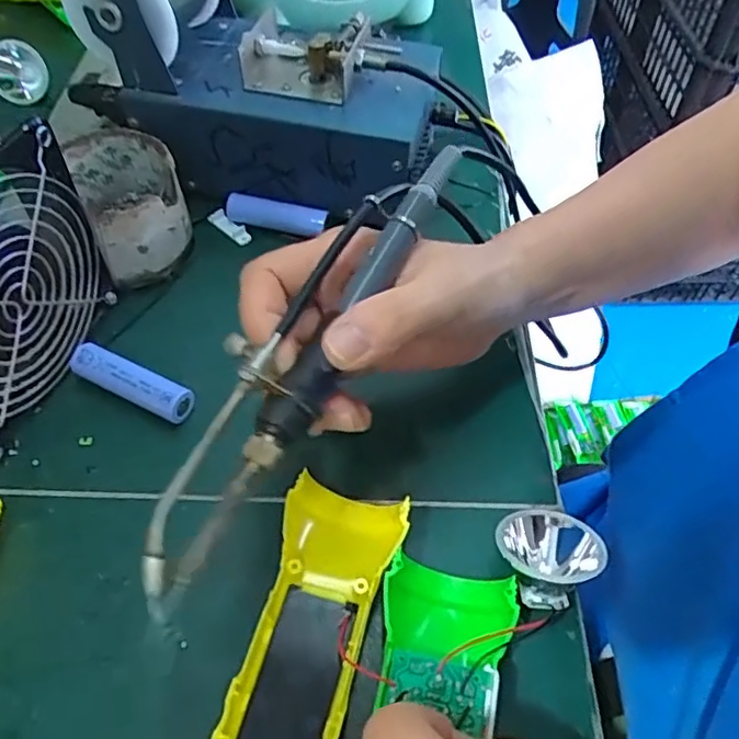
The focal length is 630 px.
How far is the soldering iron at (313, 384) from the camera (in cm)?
23.3
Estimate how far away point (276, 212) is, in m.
0.39
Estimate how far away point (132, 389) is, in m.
0.32
